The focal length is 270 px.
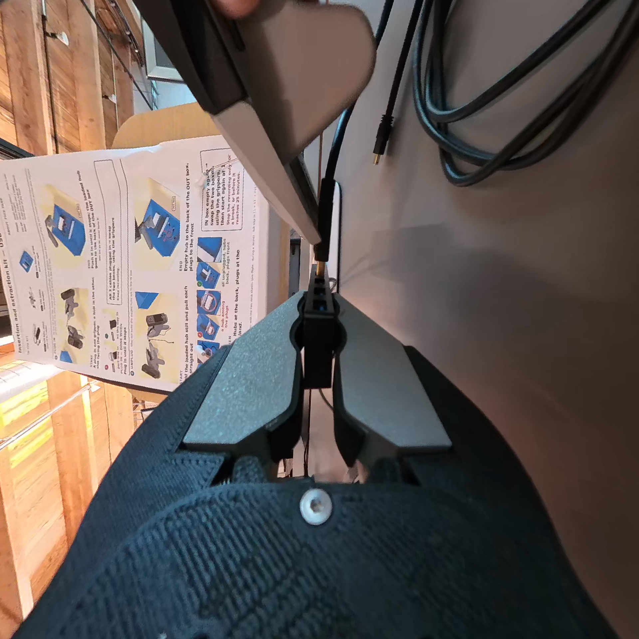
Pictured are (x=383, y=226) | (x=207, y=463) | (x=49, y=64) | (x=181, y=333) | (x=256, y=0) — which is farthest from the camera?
(x=49, y=64)

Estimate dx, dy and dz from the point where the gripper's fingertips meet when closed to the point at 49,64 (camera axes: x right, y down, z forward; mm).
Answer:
(-3486, -3278, 3313)

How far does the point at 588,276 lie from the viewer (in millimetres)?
83

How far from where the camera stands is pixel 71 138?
12.797 feet

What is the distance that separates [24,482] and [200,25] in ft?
16.22

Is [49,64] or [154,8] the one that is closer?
[154,8]

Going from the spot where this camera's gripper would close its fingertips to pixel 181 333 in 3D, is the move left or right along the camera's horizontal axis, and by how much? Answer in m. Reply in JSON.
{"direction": "left", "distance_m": 0.160}

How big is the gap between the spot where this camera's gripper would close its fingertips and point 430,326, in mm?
68

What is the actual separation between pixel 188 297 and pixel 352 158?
0.772 feet

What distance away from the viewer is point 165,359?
322 millimetres

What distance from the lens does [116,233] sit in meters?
0.33

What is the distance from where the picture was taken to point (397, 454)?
6.3 centimetres

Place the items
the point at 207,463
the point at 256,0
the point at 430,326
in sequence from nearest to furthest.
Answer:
the point at 207,463 < the point at 256,0 < the point at 430,326

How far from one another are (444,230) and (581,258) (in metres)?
0.07

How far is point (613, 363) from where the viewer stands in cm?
7.7

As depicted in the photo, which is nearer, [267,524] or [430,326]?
[267,524]

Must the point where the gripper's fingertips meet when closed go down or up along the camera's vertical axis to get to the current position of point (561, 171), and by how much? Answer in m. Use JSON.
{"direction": "up", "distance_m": 0.035}

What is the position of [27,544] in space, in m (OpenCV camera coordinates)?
(-3.438, 2.647, 3.156)

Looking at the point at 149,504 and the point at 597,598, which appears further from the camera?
the point at 597,598

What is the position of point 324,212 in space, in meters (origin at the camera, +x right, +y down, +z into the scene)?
(0.003, -0.056, 0.140)

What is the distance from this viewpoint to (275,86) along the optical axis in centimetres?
9.5

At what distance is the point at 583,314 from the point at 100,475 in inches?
253.99

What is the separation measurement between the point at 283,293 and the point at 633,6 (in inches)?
9.50

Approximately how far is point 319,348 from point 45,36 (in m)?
5.93

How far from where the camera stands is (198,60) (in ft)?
0.27

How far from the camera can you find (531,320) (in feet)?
0.33

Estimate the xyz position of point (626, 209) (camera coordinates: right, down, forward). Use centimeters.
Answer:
(8.5, -3.0, 7.4)
